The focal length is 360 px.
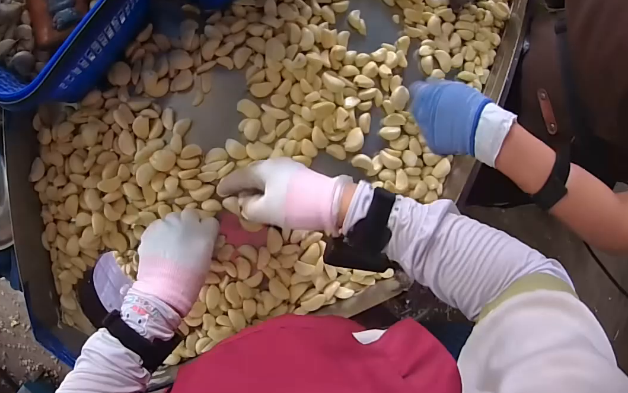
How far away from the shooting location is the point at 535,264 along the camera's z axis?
0.954 feet

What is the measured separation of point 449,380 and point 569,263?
6.919 ft

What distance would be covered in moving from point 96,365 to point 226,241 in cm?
22.9

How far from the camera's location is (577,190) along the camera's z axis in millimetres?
321

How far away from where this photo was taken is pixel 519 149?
341mm

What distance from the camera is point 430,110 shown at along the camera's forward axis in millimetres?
394

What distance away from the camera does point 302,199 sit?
0.34 metres

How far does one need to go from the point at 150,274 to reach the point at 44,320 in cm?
21.4

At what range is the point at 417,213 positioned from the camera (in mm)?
335

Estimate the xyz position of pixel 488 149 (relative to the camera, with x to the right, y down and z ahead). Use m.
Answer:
(0.193, -0.052, 0.361)

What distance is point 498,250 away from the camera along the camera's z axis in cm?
30.5

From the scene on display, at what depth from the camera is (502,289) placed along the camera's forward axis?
0.30 m

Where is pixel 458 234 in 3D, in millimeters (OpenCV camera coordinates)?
(136, 33, 321)

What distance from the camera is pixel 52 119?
39.8cm

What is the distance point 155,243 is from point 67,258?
17.1 centimetres

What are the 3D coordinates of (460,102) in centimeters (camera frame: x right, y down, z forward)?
(16.6, -10.4, 37.3)
